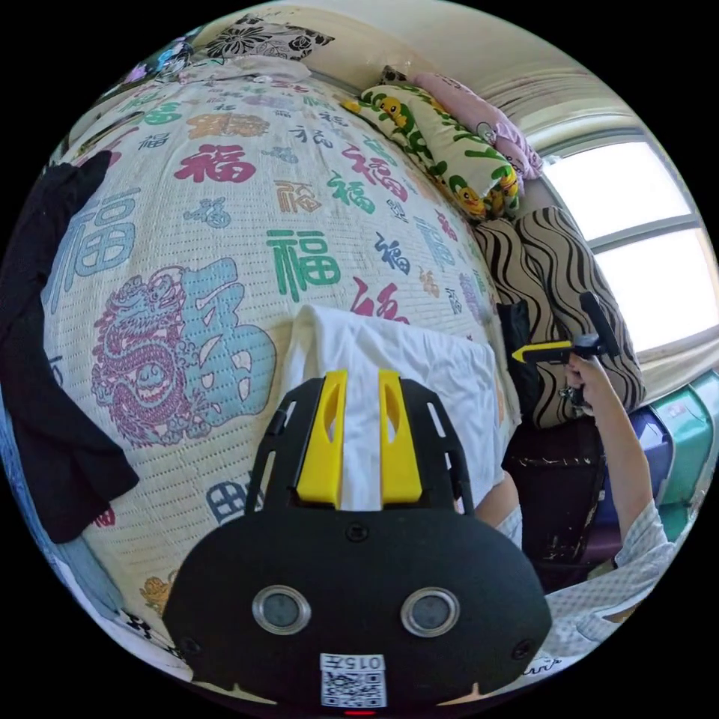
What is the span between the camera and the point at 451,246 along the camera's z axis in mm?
547

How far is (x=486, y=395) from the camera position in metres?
0.42

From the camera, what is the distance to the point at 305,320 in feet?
0.67

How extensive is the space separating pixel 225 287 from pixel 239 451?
0.515ft

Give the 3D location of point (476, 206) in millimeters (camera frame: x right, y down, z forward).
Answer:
(515, -719, 699)

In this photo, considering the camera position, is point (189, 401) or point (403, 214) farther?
point (403, 214)

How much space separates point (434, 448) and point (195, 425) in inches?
7.31

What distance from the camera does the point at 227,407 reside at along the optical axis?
0.530 feet

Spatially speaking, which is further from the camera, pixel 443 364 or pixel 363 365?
pixel 443 364

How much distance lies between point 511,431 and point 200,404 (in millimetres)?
807

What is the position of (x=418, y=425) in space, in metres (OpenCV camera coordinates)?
(0.023, 0.025, 0.083)

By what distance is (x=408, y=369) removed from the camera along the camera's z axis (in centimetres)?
27.4

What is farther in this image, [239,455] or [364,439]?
[364,439]

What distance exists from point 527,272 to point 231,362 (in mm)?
1078

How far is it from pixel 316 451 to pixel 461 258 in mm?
709

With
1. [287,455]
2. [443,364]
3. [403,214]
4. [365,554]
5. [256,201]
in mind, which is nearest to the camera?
[365,554]

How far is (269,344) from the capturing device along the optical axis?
195 mm

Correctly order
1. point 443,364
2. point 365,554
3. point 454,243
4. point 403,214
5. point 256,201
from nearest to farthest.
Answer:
point 365,554 → point 256,201 → point 443,364 → point 403,214 → point 454,243

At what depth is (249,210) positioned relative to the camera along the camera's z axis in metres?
0.20

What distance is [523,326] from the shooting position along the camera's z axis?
1.886 ft

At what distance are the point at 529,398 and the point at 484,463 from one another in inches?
13.09

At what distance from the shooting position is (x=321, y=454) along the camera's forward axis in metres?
0.07

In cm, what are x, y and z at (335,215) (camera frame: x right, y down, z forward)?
(-4.1, -23.4, 27.6)
